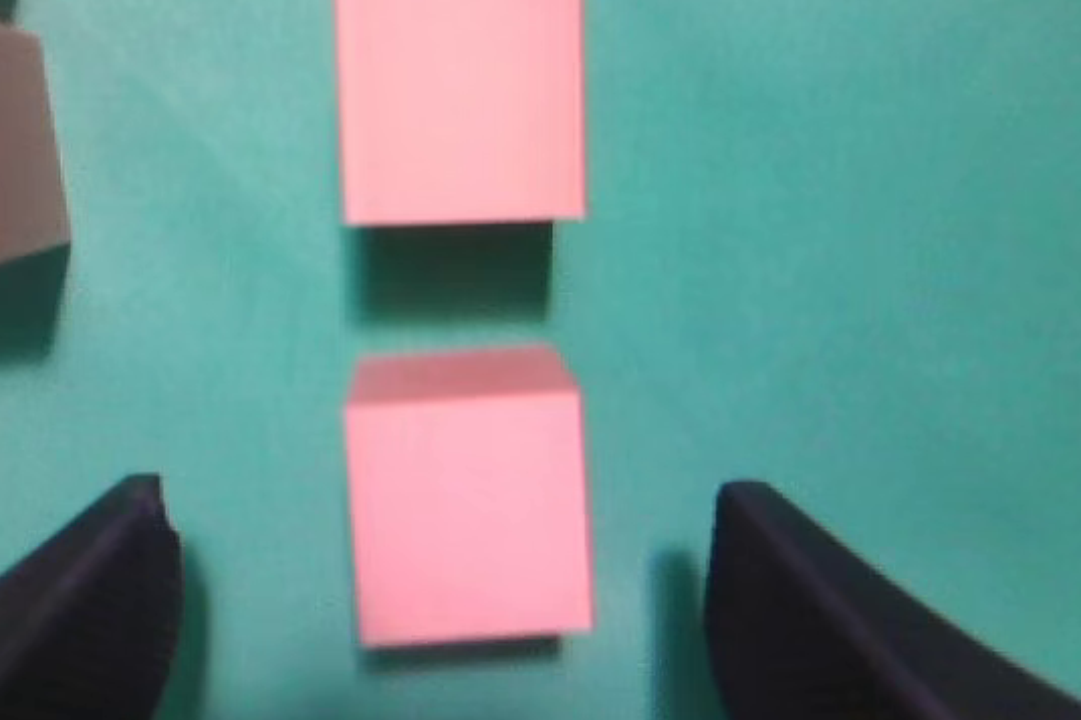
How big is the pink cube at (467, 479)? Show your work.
True size ≈ 3.8 cm
Opposite edges: (459, 354), (478, 640)
Size in pixels = sqrt((478 - 459)^2 + (640 - 354)^2) = 287 px
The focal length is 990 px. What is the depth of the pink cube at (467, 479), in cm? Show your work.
Depth = focal length * true size / size in pixels = 990 * 3.8 / 287 = 13.1 cm
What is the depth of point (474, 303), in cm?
14.8
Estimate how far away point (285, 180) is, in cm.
14.6
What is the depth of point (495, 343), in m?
0.149
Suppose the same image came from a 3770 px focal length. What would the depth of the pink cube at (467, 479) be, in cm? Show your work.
Depth = focal length * true size / size in pixels = 3770 * 3.8 / 287 = 49.9 cm
